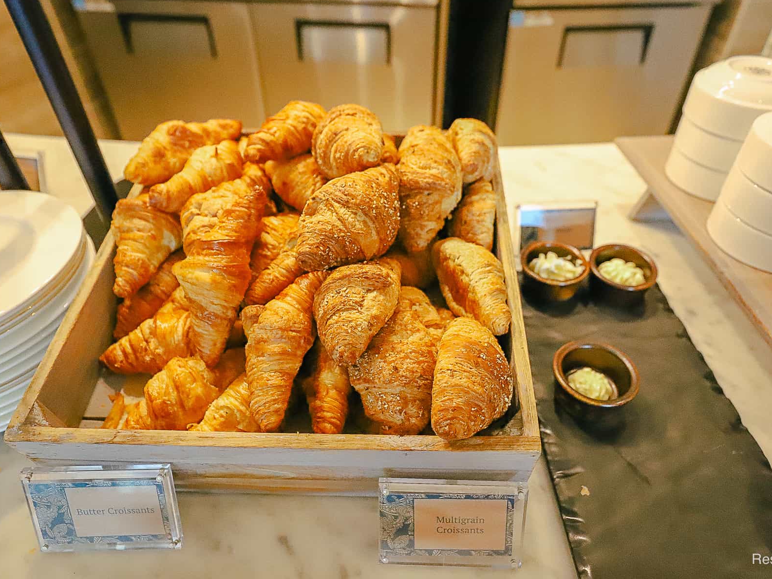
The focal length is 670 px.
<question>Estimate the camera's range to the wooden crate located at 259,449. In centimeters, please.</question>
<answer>That's 42.8 cm.</answer>
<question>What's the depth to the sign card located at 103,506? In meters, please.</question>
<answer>Approximately 0.446 m.</answer>
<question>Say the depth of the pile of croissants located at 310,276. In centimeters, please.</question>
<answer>The pile of croissants located at 310,276 sits about 49.5 cm away.</answer>
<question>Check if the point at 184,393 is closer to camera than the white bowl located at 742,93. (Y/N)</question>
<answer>Y</answer>
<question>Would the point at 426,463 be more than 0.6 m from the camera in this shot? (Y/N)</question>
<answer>N</answer>
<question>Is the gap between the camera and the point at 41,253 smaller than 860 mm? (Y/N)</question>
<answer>Y</answer>
